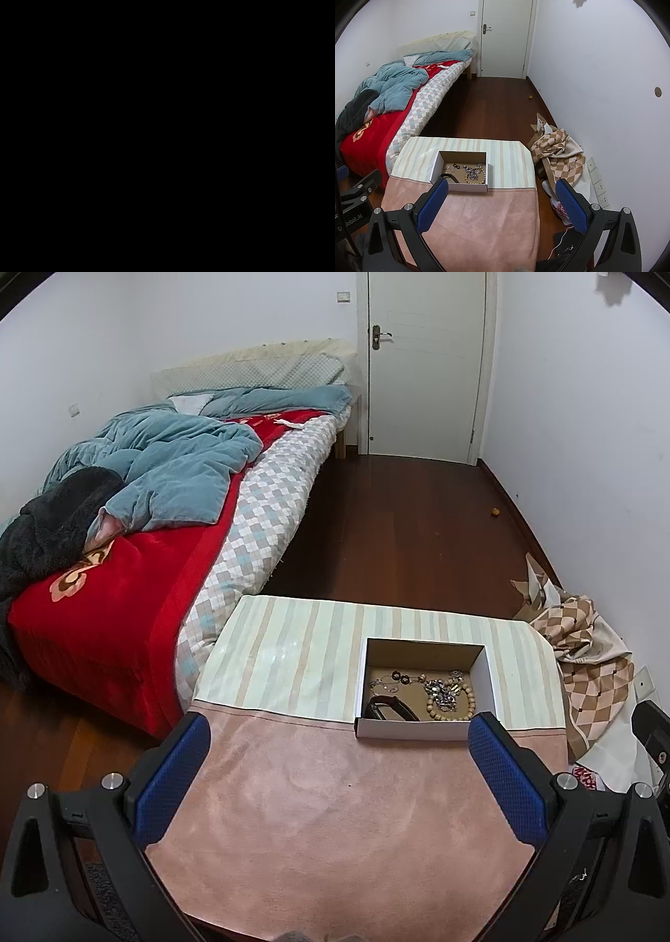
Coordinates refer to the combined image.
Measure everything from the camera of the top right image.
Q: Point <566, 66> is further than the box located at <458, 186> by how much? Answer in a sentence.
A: How much farther point <566, 66> is than the box located at <458, 186> from the camera: 58.7 centimeters.
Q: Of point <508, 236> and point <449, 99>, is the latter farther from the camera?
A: Yes
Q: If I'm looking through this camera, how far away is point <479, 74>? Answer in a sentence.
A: Along the camera's viewing axis, point <479, 74> is 214.7 centimeters out.
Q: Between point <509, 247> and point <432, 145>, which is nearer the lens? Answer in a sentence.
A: Point <432, 145> and point <509, 247> differ in depth, and the closer of them is point <509, 247>.
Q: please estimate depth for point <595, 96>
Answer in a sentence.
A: The estimated depth of point <595, 96> from the camera is 64.9 centimeters.
